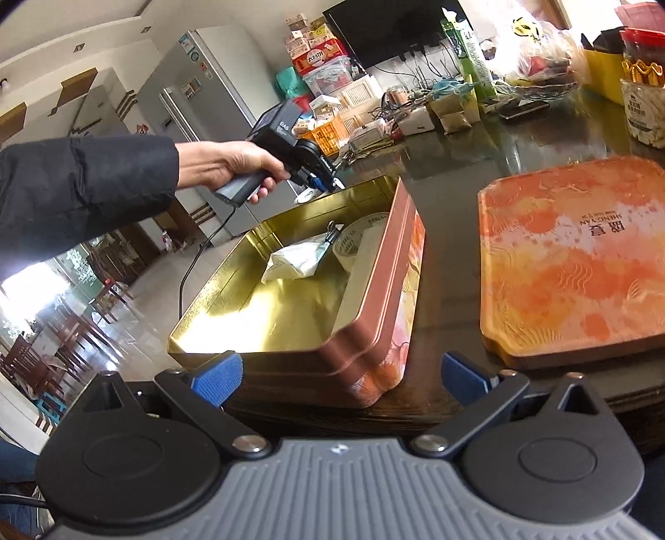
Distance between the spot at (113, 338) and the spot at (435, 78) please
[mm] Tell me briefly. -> The spot at (113, 338) and the spot at (435, 78) are 4344 mm apart.
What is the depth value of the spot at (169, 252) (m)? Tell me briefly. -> The spot at (169, 252) appears at a camera distance of 4.213 m.
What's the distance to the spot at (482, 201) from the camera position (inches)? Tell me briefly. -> The distance between the lens and the spot at (482, 201) is 12.7 in.
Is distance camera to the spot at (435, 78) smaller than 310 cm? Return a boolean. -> true
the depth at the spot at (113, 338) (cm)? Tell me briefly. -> From the lens, the spot at (113, 338) is about 304.0 cm away.
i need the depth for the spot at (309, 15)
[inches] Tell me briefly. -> The z-distance from the camera to the spot at (309, 15) is 72.6 in.
